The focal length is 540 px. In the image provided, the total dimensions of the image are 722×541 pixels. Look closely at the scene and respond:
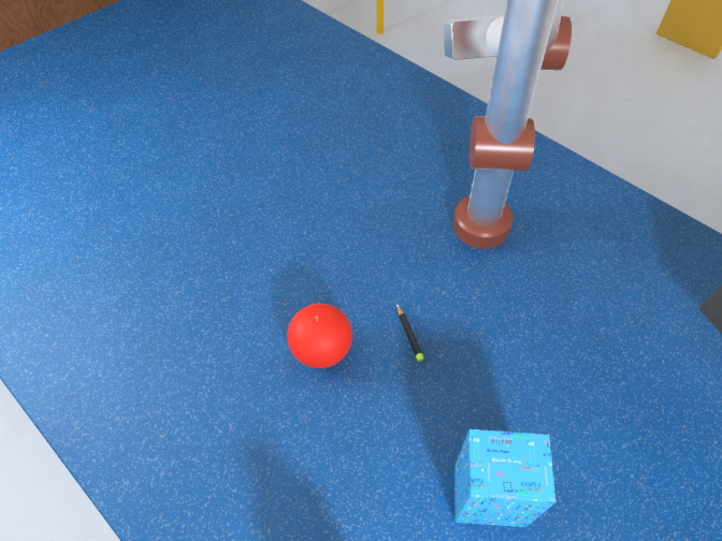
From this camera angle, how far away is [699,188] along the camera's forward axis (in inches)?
65.03

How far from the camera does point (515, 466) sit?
48.8cm

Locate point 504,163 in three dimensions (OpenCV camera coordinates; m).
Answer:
(0.178, -0.133, 0.659)

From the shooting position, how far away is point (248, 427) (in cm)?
65.0

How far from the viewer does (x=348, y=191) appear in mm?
863

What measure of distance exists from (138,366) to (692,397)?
0.697 meters

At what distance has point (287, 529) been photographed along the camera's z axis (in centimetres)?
58.4

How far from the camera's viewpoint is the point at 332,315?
0.653 m

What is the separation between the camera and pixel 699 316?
28.01 inches

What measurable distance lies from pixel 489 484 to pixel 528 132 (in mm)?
405

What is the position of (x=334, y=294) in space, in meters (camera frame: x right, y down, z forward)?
(-0.036, 0.034, 0.753)

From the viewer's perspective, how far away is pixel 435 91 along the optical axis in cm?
100.3

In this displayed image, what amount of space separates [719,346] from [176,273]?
748mm

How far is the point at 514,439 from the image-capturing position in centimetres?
50.2

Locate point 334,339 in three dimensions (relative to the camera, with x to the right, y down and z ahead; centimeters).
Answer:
(-3.1, 8.2, 64.1)
